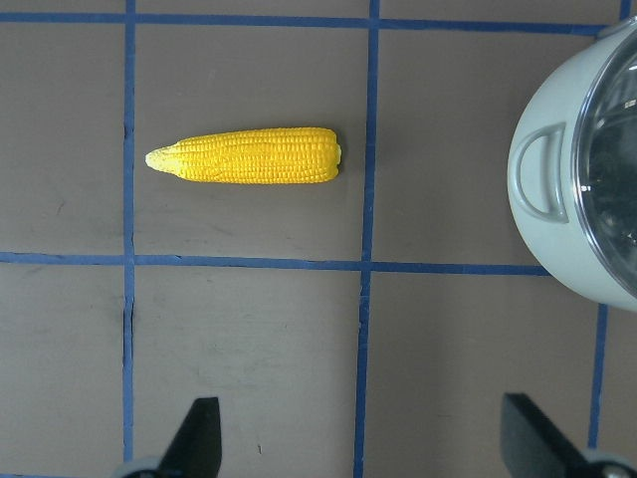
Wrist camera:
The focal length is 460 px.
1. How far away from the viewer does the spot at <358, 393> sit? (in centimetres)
~46.7 cm
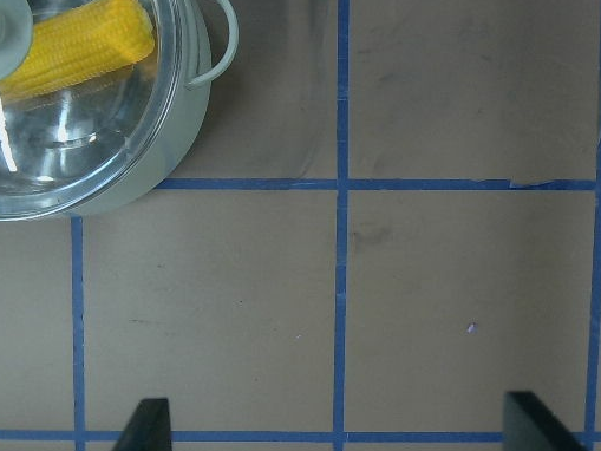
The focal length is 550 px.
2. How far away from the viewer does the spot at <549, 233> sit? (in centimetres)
~49.9 cm
